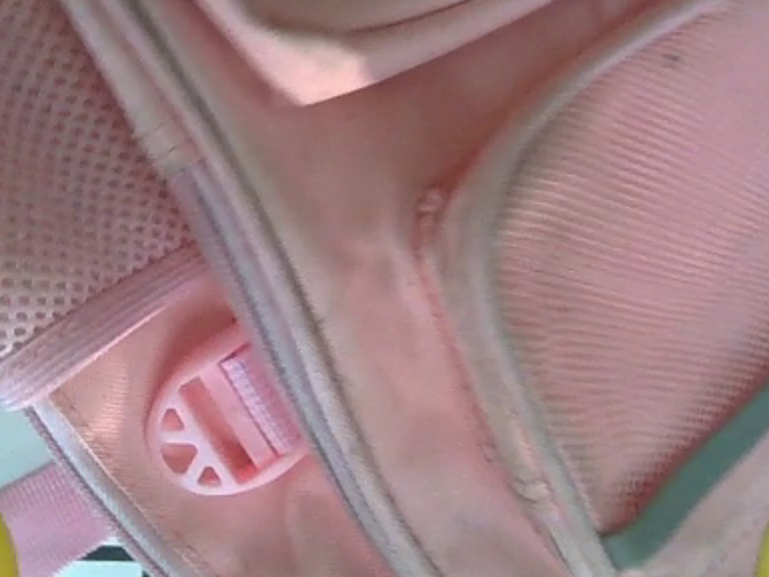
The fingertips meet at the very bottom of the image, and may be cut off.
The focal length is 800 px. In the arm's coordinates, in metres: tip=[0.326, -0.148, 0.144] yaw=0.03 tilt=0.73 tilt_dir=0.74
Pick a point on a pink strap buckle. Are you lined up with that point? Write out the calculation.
Pink strap buckle: at (211, 425)
Going straight down, the gripper lands at: (151, 423)
Gap right in the picture ~ 0.013 m
Gap up in the picture ~ -0.002 m
Picture right, in the arm's axes = (cos(yaw), sin(yaw)) = (cos(0.03), sin(0.03)) = (1.000, 0.030)
Picture up, in the arm's axes = (-sin(yaw), cos(yaw)) = (-0.030, 1.000)
Move = gap right * picture right + gap up * picture up = 0.013 * (1.000, 0.030) + (-0.002) * (-0.030, 1.000) = (0.013, -0.002) m
Target = tip + move = (0.326, -0.148) + (0.013, -0.002) = (0.339, -0.150) m
Distance to move = sqrt(0.013**2 + (-0.002)**2) = 0.013 m
Lined up (within 0.02 m)? 0.013 < 0.02, so yes
